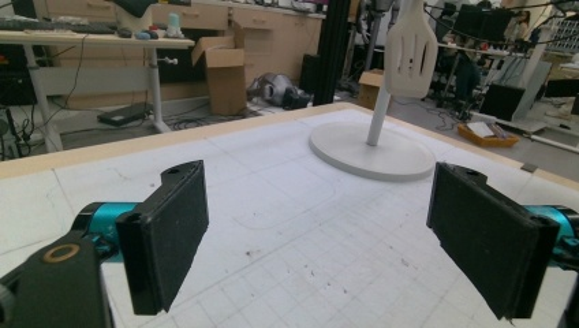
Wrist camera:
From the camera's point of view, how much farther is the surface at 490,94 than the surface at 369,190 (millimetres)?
2768
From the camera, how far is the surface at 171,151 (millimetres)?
425
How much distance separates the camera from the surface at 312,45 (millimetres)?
3540
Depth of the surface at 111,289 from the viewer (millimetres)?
219
